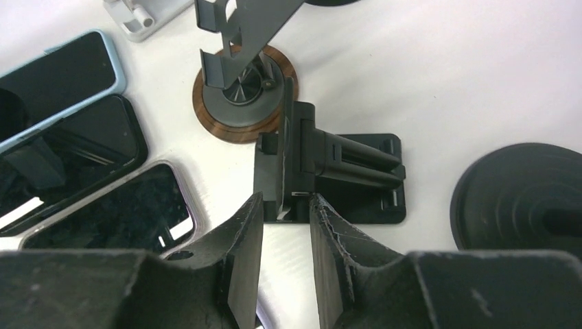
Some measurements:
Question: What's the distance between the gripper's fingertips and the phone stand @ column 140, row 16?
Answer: Around 23.6 cm.

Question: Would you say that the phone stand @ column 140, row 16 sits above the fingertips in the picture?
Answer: Yes.

